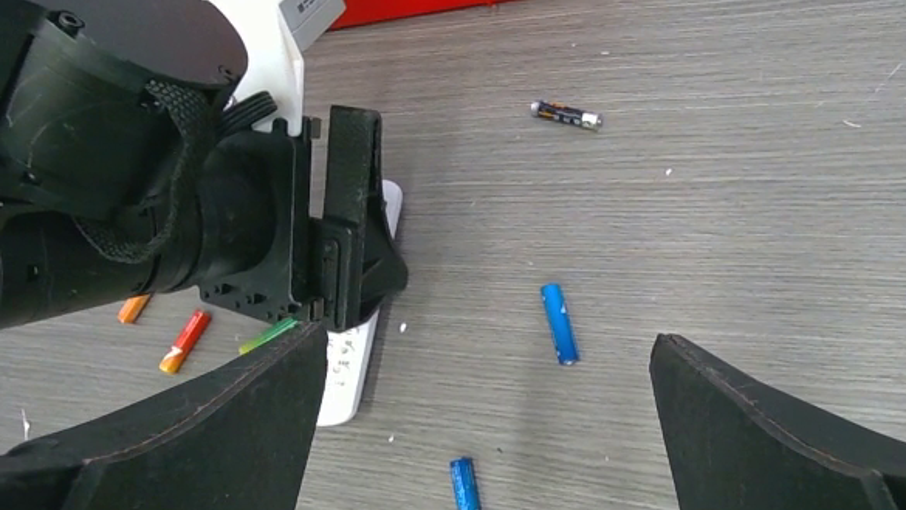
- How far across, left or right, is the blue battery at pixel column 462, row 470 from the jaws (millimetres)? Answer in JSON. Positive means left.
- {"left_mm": 15}
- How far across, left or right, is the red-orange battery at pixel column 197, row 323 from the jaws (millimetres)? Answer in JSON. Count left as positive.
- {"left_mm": 187}
